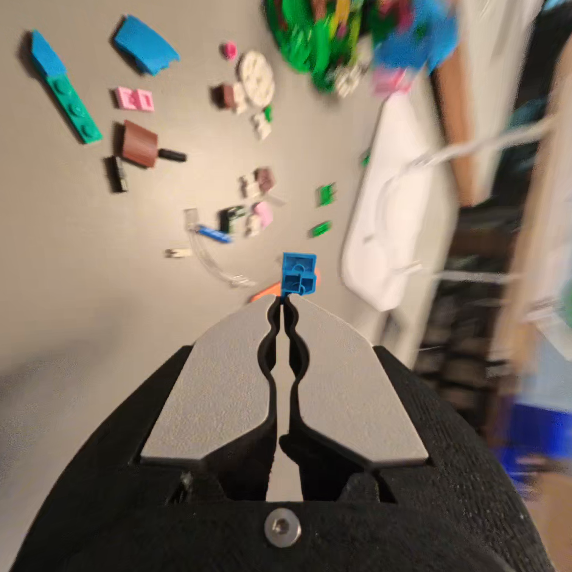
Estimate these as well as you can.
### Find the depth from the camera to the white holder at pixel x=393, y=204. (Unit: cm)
38.1cm.

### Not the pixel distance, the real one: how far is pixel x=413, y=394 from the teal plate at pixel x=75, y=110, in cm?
17.0cm.

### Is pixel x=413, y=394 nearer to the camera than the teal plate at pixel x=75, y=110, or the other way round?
Pixel x=413, y=394.

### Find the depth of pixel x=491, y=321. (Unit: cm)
149.1cm.

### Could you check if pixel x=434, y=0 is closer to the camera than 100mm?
No.

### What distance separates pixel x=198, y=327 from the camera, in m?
0.196m.

